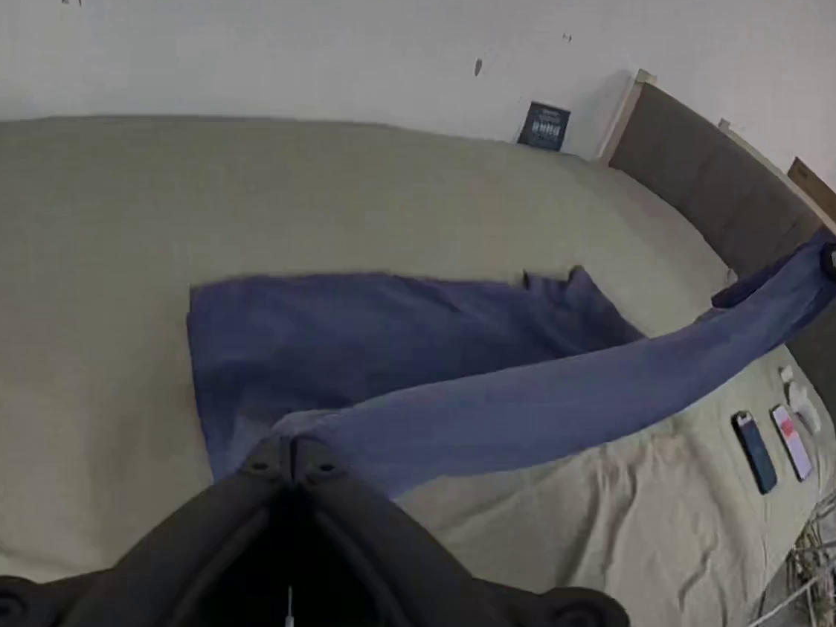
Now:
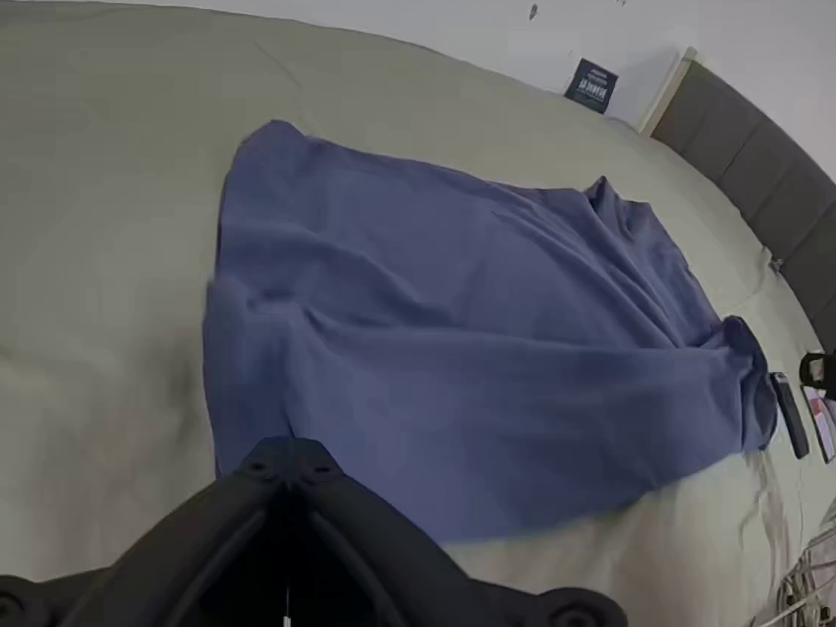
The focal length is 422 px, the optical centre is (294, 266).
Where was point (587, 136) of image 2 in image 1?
[539, 197]
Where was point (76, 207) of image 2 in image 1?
[60, 417]
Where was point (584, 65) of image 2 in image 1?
[535, 107]
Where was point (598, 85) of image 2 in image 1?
[551, 124]
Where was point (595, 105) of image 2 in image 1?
[549, 145]
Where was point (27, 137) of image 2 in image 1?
[3, 333]
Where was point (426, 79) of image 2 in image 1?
[373, 174]
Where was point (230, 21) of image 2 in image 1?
[177, 133]
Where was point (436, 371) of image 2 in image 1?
hidden
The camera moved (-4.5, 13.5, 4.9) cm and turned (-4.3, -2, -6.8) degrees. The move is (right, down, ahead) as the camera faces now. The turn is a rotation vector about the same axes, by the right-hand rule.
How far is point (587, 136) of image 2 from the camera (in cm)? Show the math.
Same point in image 1: (539, 197)
Lens distortion: too large to triangulate
Depth ≈ 74.3 cm
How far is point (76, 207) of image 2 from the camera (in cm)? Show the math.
Same point in image 1: (60, 417)
Lens distortion: too large to triangulate
Depth ≈ 30.3 cm
